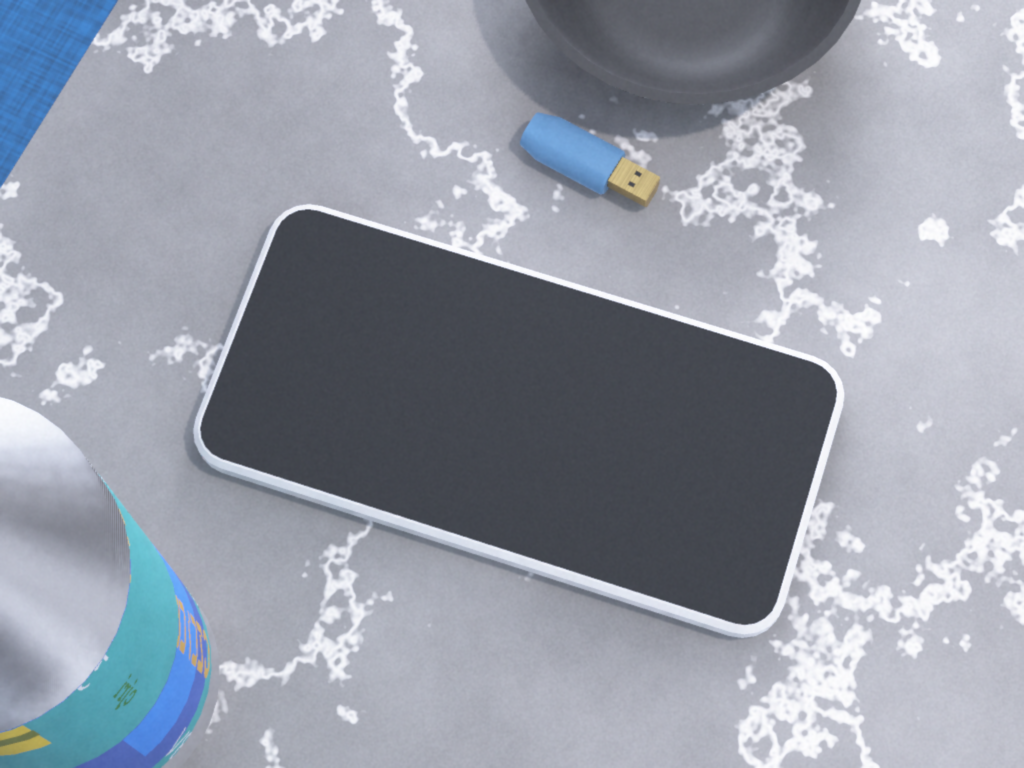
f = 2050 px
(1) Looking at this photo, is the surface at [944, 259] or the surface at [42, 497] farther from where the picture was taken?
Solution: surface at [944, 259]
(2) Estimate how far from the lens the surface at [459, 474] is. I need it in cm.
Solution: 52.8
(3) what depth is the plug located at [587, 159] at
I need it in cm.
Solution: 55.2
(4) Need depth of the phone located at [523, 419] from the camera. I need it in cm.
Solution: 53.2
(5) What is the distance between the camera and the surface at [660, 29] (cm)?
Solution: 57.0
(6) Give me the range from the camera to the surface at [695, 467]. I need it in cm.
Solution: 52.8
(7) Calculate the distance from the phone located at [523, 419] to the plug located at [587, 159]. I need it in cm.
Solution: 7.5
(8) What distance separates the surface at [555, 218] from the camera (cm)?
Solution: 55.8
